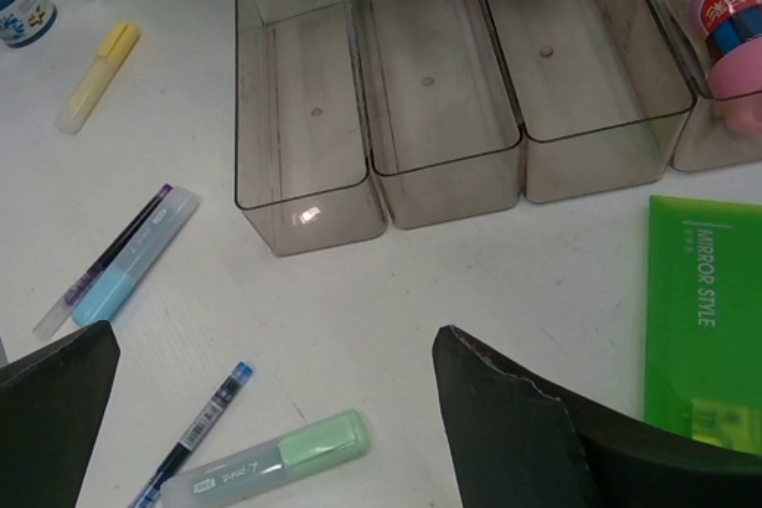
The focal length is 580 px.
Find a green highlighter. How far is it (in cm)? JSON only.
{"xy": [270, 466], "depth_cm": 30.2}
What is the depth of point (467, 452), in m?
0.123
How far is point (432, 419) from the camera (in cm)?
30.0
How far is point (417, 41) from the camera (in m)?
0.417
